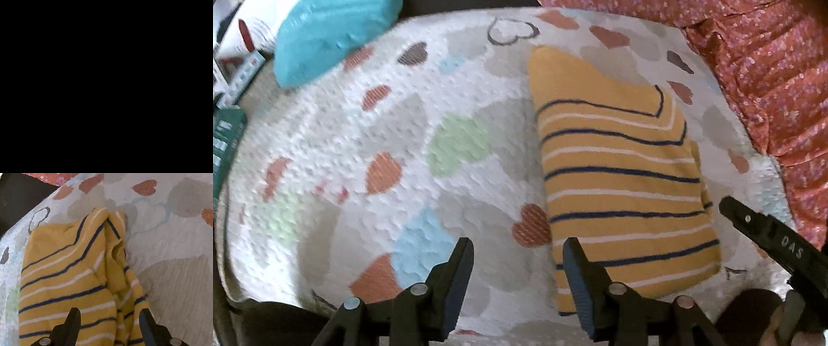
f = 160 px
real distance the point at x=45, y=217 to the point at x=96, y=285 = 37.6 centimeters
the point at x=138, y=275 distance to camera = 22.1 centimeters
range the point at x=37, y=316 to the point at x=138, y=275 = 15.7 centimeters
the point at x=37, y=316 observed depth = 19.3 centimeters
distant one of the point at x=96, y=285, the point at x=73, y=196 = The point at x=73, y=196
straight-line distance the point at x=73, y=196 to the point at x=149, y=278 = 35.6 centimeters
